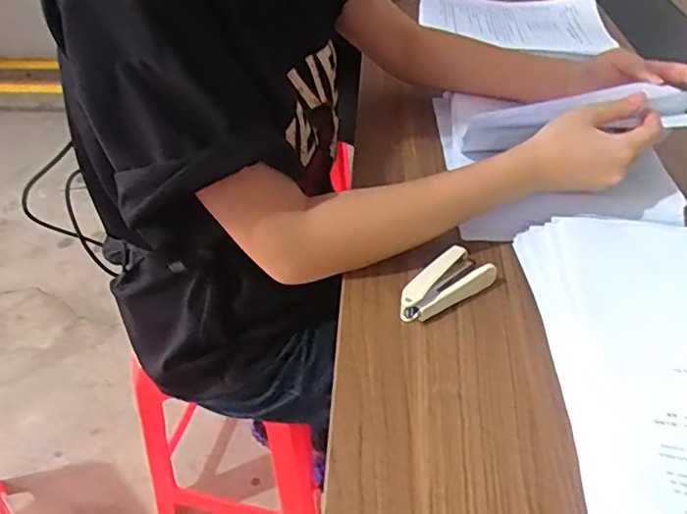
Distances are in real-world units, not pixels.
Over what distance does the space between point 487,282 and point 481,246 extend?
6.1 centimetres

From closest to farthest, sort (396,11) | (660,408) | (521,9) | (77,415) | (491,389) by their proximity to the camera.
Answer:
(660,408)
(491,389)
(396,11)
(521,9)
(77,415)

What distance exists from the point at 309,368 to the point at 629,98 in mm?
441

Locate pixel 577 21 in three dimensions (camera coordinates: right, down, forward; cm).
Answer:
(40.5, -40.8, 99.0)

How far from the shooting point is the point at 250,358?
686mm

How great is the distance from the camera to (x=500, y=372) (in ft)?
1.414

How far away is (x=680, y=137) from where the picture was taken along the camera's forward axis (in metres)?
0.674

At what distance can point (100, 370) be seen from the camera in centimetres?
136.0

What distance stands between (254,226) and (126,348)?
43.85 inches

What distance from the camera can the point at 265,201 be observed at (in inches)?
17.90

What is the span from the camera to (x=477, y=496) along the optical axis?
0.359m

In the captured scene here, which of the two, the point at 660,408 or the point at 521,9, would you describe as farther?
the point at 521,9

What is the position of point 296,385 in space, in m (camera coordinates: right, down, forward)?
(-0.056, 0.154, 0.683)

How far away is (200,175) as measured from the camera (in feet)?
1.434

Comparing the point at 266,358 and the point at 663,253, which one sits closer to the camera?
the point at 663,253

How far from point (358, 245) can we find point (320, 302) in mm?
215

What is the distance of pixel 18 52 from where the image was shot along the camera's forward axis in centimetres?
221.9

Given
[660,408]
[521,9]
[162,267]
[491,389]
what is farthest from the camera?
[521,9]

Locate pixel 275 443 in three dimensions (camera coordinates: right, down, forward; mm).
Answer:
(-114, 312, 956)

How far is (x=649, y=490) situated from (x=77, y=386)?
129.3 centimetres

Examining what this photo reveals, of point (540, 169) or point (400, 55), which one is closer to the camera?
point (540, 169)

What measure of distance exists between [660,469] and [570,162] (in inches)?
10.11

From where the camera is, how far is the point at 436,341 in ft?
1.493
